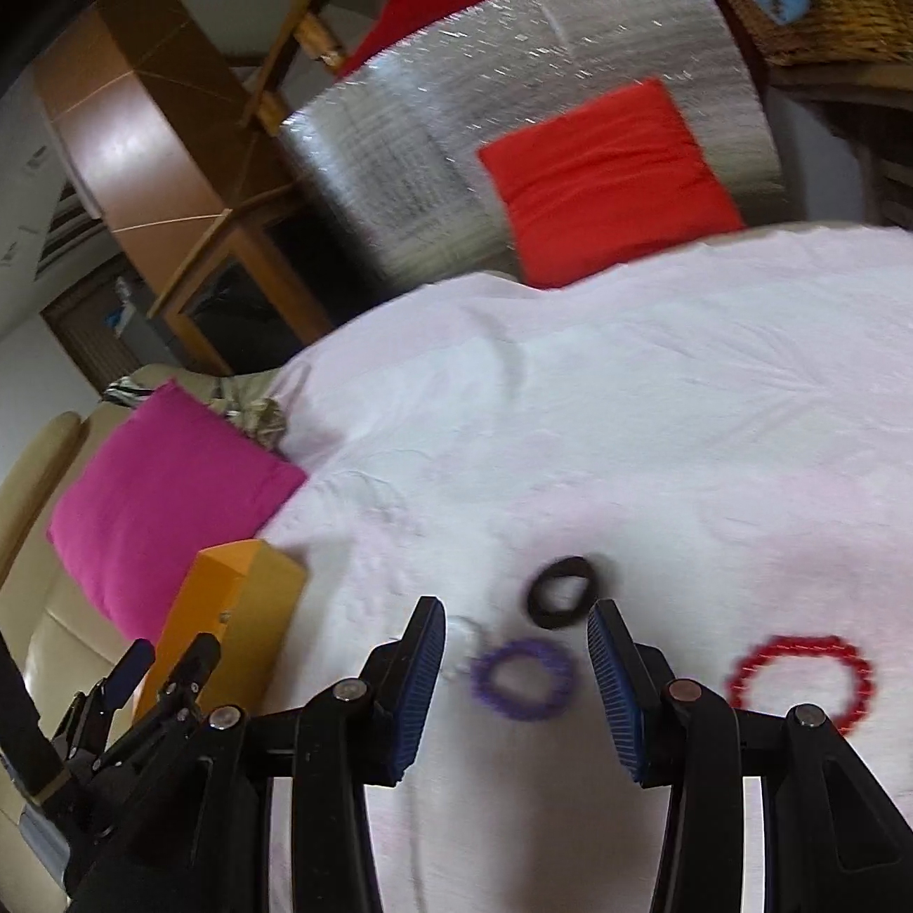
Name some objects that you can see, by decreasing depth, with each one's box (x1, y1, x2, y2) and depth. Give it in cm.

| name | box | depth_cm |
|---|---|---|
| red pillow | [478, 79, 744, 288] | 57.4 |
| yellow box | [134, 539, 307, 721] | 31.4 |
| black ring | [526, 556, 600, 630] | 23.8 |
| purple beaded bracelet | [471, 638, 576, 722] | 21.7 |
| red beaded bracelet | [727, 636, 874, 735] | 14.8 |

